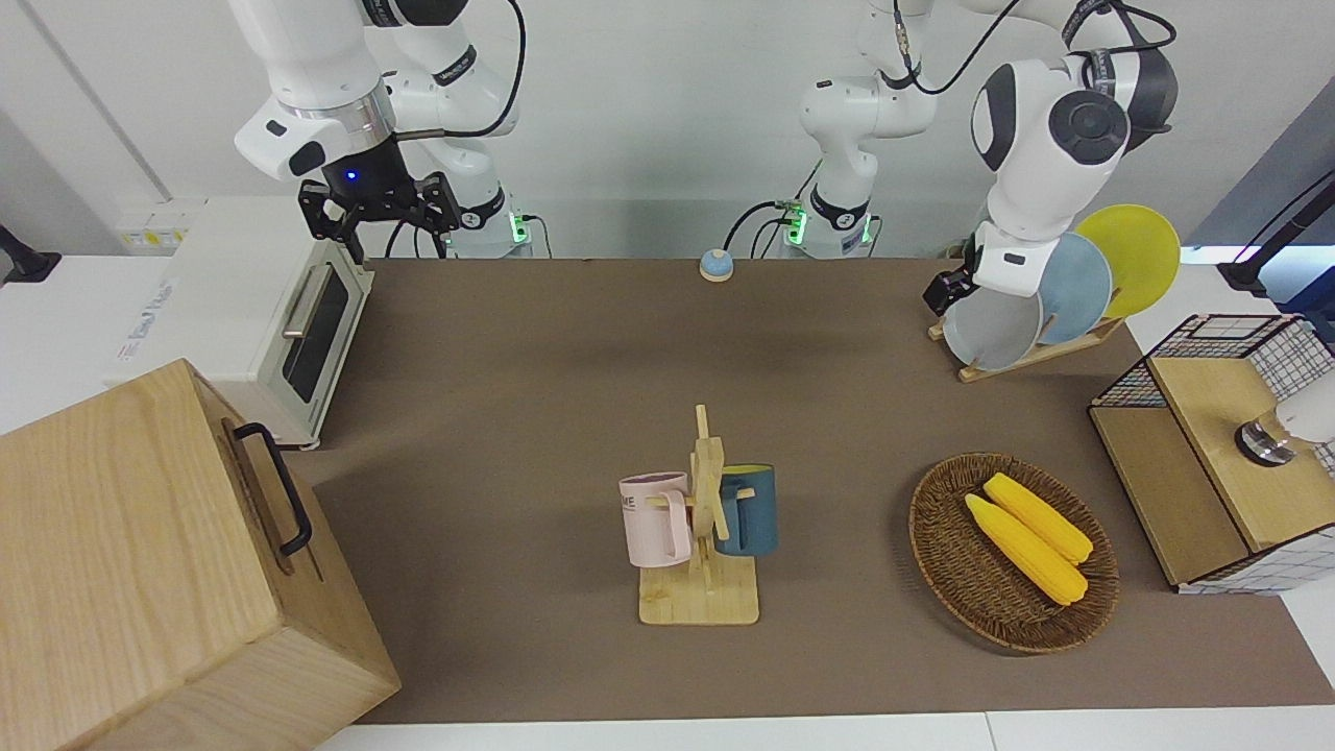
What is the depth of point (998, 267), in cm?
70.0
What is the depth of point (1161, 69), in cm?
62.3
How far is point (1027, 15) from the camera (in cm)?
75.3
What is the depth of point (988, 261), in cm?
70.3
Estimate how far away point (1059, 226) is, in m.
0.670
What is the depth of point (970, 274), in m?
0.795
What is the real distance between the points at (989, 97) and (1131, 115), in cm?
13.4
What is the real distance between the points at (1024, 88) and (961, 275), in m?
0.235
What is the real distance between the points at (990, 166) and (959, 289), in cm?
19.5
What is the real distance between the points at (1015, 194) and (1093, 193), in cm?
6.7
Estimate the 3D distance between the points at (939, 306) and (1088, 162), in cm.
27.7
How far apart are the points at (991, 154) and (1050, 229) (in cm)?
10.1
